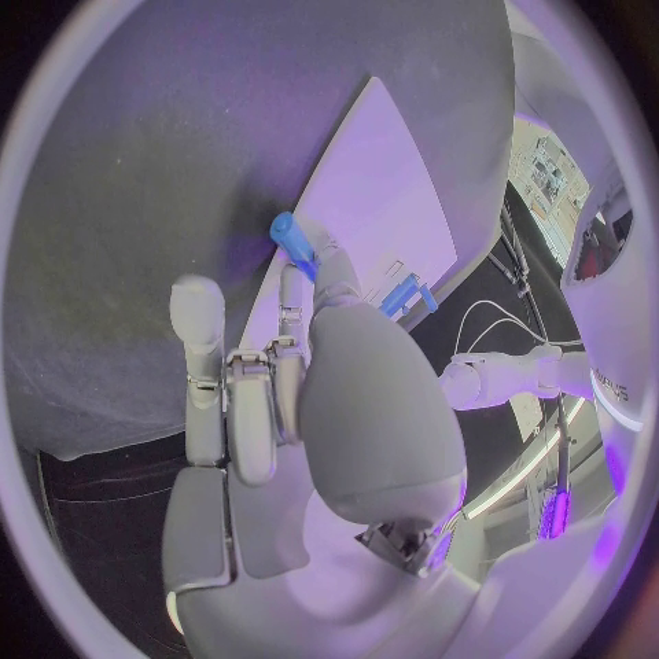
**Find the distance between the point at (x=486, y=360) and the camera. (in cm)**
34.2

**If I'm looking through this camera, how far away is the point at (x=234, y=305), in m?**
0.131

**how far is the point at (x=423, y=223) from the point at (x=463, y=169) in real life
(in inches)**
2.5

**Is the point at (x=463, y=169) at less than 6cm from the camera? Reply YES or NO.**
NO.

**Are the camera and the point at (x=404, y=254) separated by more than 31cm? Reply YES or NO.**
NO.

